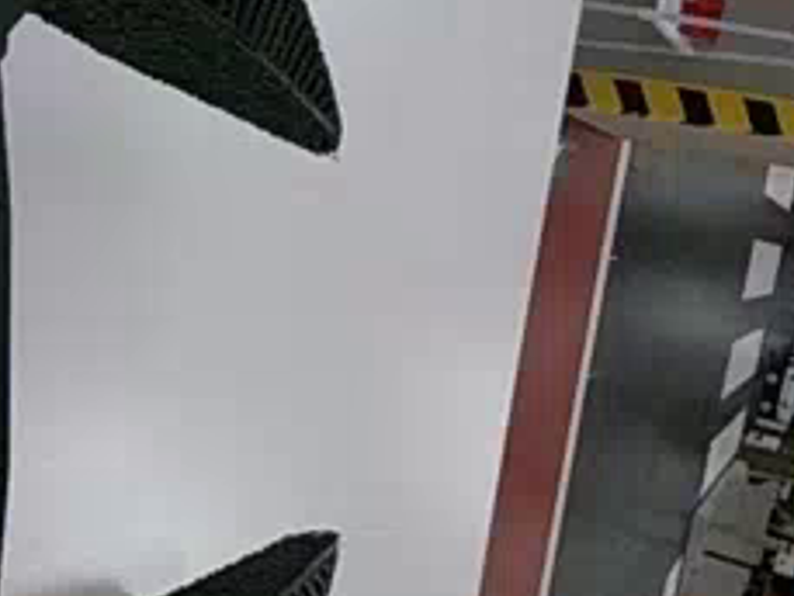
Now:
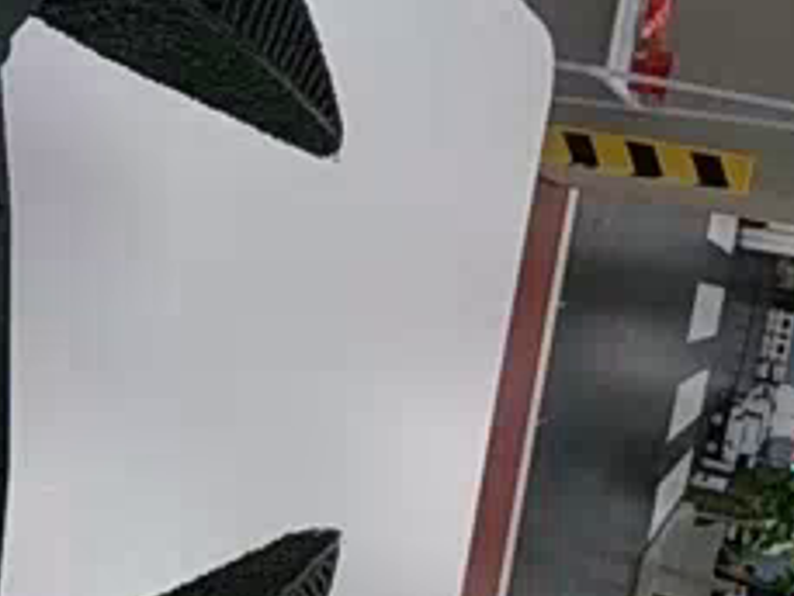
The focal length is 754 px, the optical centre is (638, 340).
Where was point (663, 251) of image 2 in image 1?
[718, 206]
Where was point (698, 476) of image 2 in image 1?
[752, 435]
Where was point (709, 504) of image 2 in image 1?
[762, 463]
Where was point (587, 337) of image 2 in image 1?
[641, 294]
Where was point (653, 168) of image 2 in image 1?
[705, 115]
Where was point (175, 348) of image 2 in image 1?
[180, 245]
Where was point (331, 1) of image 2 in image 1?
out of view
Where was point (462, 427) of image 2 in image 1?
[489, 354]
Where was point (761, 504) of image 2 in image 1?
out of view
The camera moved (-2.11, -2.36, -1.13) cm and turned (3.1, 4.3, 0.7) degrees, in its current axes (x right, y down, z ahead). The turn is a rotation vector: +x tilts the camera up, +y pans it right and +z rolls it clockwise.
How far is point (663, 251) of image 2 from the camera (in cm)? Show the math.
Same point in image 1: (718, 206)
Lens distortion: small
Without the rotation = (718, 206) rotated by (-3.1, -4.3, -0.7) degrees = (659, 248)
Parallax in x = 659 − 663 = -4 px, too small to triangulate
Depth by eye ≈ 522.3 cm
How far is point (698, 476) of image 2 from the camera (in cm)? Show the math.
Same point in image 1: (752, 435)
Lens distortion: small
Without the rotation = (752, 435) rotated by (-3.1, -4.3, -0.7) degrees = (697, 475)
Parallax in x = 697 − 698 = -1 px, too small to triangulate
Depth by eye ≈ 922.4 cm
